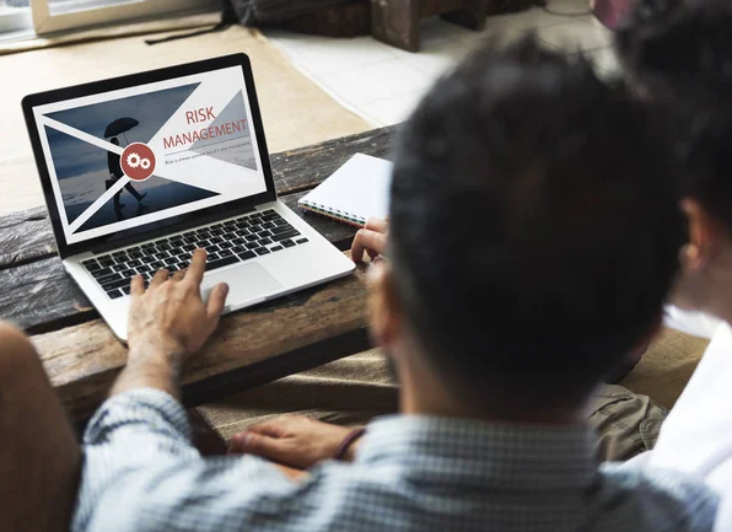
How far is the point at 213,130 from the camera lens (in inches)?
52.7

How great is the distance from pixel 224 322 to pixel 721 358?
23.9 inches

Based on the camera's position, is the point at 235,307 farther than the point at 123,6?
No

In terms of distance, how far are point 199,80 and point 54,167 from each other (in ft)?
0.80

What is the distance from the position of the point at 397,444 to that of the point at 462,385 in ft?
0.22

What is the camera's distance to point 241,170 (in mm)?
1365

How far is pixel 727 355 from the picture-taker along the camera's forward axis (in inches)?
41.9

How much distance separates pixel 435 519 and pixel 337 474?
8 cm

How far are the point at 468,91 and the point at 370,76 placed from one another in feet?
9.93

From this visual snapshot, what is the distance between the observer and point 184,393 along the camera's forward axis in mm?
1059

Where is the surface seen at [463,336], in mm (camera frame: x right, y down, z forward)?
(64, 46, 595)

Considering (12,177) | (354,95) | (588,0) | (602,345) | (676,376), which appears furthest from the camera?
(588,0)

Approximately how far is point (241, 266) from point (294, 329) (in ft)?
0.48

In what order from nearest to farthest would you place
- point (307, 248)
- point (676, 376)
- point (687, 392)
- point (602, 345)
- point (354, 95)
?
point (602, 345)
point (687, 392)
point (307, 248)
point (676, 376)
point (354, 95)

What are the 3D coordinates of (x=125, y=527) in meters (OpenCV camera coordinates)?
(-0.18, 0.20, 0.70)

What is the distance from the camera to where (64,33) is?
381 centimetres

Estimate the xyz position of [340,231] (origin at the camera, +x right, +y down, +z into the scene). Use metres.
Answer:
(-0.04, -0.05, 1.36)

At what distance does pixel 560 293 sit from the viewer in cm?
56

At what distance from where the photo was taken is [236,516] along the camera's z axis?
674mm

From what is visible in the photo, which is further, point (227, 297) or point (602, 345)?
point (227, 297)

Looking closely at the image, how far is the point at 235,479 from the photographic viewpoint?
2.34 ft

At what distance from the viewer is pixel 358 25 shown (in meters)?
3.93

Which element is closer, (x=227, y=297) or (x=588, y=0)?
(x=227, y=297)
